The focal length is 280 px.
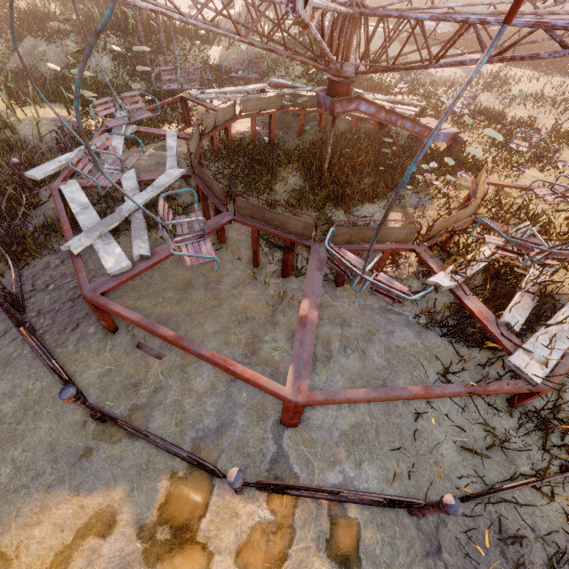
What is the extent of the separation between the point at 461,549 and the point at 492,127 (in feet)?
43.9

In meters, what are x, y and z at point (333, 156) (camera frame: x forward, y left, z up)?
(7.90, -1.37, 3.57)

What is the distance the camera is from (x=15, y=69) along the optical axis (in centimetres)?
1273

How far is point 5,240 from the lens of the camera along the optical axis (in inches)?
201

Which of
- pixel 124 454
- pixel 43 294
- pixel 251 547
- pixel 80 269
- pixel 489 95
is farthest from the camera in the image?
pixel 489 95

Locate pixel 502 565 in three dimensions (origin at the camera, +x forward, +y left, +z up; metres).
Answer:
(2.96, -2.27, -2.93)

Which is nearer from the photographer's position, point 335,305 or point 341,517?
point 341,517

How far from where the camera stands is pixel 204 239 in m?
3.90

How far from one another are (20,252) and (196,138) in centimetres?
429

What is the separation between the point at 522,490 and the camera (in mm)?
3354

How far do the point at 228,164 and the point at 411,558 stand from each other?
27.6ft

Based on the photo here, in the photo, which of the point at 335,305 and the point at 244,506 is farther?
the point at 335,305

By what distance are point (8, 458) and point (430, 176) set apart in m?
10.4

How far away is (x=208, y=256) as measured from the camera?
10.9 feet

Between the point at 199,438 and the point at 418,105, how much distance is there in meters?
12.2

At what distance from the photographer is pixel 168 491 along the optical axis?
3285 millimetres

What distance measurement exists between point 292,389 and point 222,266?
3.61 meters

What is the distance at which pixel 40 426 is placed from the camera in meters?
3.62

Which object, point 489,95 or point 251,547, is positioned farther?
point 489,95

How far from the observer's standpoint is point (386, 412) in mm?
3939

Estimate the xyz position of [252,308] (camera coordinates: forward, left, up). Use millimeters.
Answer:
(5121, 568, -440)

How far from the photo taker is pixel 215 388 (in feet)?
13.4

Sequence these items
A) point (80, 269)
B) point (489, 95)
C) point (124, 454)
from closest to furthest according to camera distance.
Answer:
point (124, 454), point (80, 269), point (489, 95)
